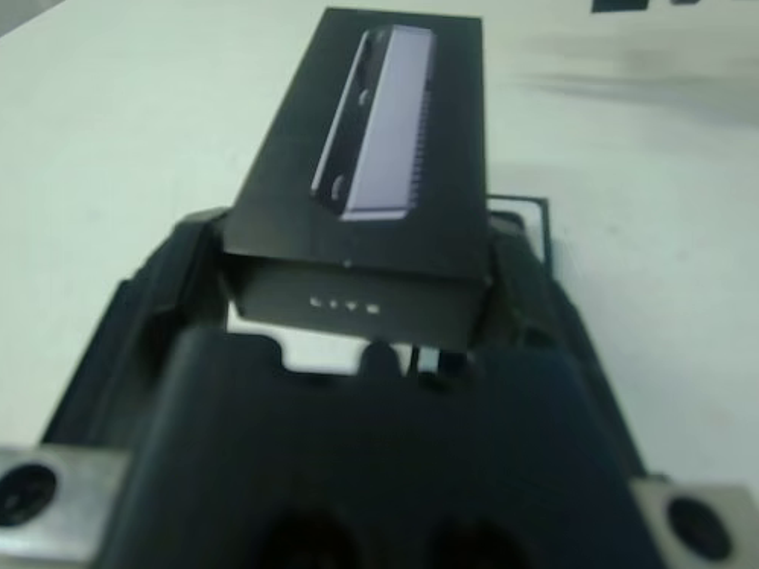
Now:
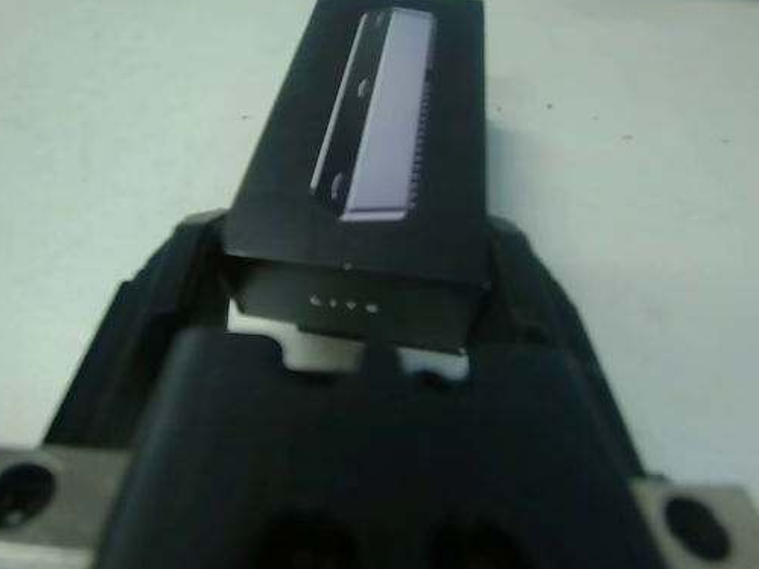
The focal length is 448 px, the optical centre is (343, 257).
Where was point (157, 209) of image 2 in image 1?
hidden
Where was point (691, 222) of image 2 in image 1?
[745, 334]
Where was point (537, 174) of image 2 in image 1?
[606, 286]
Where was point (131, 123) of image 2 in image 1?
hidden
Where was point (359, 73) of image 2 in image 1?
moved
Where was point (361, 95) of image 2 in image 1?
moved
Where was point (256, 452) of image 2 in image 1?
on the gripper
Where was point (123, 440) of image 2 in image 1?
on the gripper
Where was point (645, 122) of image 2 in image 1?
[703, 242]
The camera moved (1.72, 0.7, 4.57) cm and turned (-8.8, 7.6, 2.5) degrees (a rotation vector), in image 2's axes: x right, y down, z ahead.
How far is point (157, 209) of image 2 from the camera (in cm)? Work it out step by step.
Same point in image 1: hidden, so can't triangulate
Estimated depth ≈ 16.0 cm
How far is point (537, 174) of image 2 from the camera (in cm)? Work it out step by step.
Same point in image 1: (606, 286)
Lens distortion: small
Without the rotation = (606, 286) rotated by (8.8, -7.6, -2.5) degrees = (532, 208)
Disparity in y = 208 - 174 = 34 px
Pixels from centre = 208 - 257 = -49 px
Depth = (focal length * move down - pixels from centre * move ahead) / disparity = (448 * 0.7 - (-49) * 4.57) / 34 = (313.6 - (-223.93)) / 34 = 537.53 / 34 = 15.8 cm
